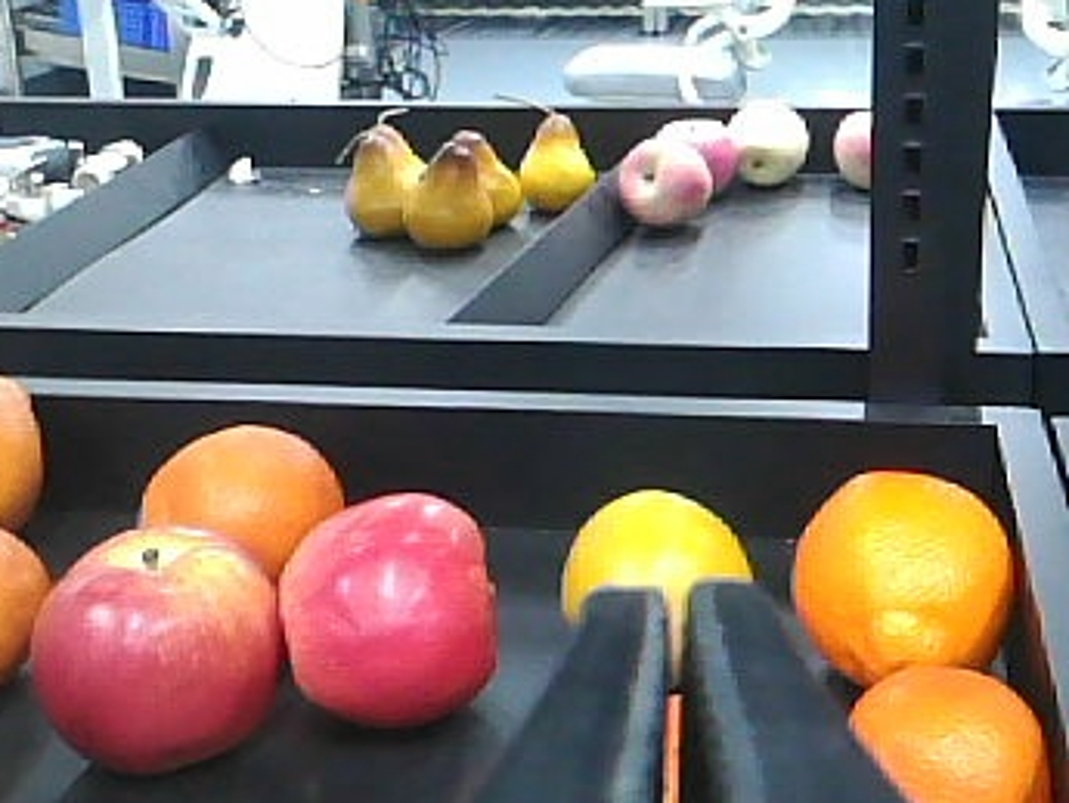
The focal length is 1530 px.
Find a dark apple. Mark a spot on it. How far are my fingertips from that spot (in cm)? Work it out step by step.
Where the fingertips would meet: at (676, 698), depth ≈ 12.0 cm
Dark apple: at (159, 649), depth ≈ 57.5 cm
Forward = object depth − fingertip depth = 57.5 − 12.0 = 45.5 cm
Right of the fingertips ≈ -19.2 cm
Down from the fingertips ≈ 9.5 cm
Straight-line distance = √(forward² + right² + down²) = √(45.5² + (-19.2)² + 9.5²) = 50.3 cm
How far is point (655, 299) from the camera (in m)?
1.17
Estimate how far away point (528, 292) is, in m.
1.13
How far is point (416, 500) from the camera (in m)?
0.64
